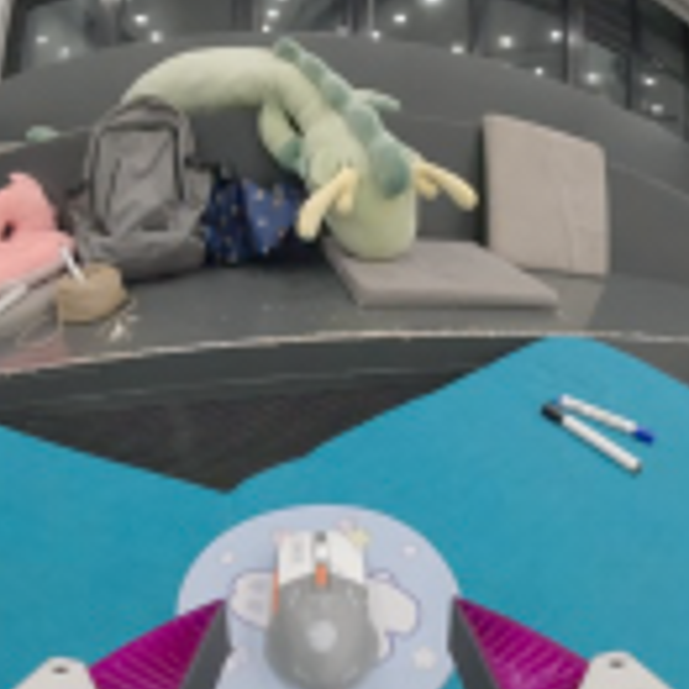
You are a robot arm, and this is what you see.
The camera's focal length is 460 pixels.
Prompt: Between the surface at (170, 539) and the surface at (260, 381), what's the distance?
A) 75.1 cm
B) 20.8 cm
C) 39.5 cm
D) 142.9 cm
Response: C

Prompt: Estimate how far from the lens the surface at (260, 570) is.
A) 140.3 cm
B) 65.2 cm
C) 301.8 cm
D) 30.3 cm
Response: D

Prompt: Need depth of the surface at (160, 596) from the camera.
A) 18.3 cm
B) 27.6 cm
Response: B

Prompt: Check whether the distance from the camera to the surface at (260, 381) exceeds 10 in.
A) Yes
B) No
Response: A

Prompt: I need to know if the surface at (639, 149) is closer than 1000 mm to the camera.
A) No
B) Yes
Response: A

